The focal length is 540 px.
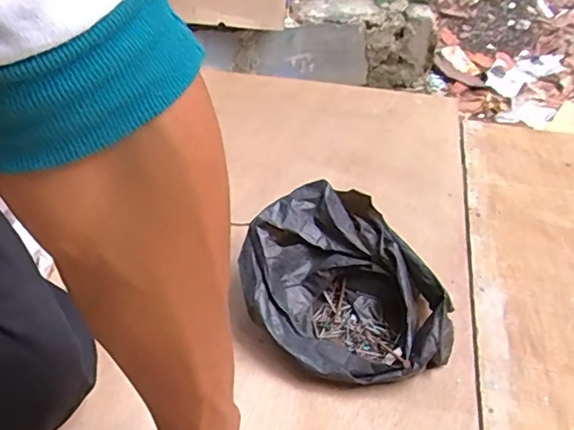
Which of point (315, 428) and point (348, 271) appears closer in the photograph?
point (315, 428)

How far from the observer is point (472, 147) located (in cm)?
76.4

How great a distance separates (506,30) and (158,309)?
2393 mm

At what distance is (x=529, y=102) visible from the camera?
1931 mm

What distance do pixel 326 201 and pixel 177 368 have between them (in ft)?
1.034

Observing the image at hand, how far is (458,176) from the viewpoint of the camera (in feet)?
2.356

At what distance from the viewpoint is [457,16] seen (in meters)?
2.216

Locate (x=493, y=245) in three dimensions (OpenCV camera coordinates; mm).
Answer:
(237, 35, 624)

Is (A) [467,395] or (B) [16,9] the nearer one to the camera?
(B) [16,9]

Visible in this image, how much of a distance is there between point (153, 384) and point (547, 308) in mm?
435

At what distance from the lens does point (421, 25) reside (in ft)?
5.072

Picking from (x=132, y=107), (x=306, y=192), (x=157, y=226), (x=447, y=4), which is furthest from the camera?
(x=447, y=4)

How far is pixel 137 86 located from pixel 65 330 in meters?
0.291

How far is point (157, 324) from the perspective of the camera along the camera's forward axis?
0.751ft

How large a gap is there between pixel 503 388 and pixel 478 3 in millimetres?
2310

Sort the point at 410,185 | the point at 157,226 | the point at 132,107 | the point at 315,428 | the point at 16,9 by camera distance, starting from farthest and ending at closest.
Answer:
1. the point at 410,185
2. the point at 315,428
3. the point at 157,226
4. the point at 132,107
5. the point at 16,9

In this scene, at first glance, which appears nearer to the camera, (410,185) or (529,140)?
(410,185)

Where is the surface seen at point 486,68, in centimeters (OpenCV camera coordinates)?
(75.2, -55.4, 205.2)

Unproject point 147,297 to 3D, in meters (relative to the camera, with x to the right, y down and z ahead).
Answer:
(-0.056, 0.033, 0.219)

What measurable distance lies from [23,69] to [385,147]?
63.5cm

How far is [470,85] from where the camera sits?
1949mm

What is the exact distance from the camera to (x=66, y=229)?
19.3cm

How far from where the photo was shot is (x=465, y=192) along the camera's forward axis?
69.0 cm
